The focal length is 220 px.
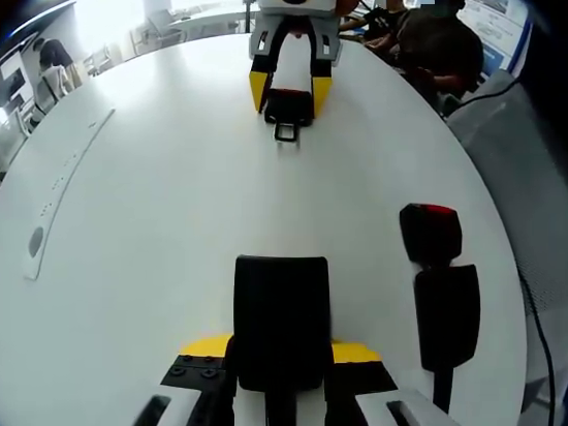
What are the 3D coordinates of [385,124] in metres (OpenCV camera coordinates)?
(0.133, -0.119, 0.250)

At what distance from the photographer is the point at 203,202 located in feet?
0.566

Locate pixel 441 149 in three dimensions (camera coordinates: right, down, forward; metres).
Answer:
(0.223, -0.096, 0.243)

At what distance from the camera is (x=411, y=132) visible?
0.250m

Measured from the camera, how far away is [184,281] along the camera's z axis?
138 mm

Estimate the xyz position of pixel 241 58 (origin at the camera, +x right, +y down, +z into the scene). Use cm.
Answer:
(-8.1, -31.1, 35.1)

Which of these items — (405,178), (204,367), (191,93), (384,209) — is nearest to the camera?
(204,367)

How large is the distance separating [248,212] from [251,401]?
0.138 m

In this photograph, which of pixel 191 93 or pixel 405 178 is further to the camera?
pixel 191 93

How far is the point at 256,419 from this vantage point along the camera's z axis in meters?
0.092

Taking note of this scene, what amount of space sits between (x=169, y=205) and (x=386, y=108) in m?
0.313

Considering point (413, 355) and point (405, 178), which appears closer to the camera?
point (413, 355)

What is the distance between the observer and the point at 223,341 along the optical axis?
0.089 meters

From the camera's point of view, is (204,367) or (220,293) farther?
(220,293)

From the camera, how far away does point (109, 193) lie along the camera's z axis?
175 mm

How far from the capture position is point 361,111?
0.857 feet

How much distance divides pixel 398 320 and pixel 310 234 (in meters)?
0.095

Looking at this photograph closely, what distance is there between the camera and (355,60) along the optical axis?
0.392 meters

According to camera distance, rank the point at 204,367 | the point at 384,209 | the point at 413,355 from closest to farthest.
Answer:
the point at 204,367 → the point at 413,355 → the point at 384,209

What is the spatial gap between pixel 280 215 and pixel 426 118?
0.310 m

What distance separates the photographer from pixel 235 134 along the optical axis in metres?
0.217

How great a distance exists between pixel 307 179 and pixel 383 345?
14.8cm

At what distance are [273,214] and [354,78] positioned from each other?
1.057ft
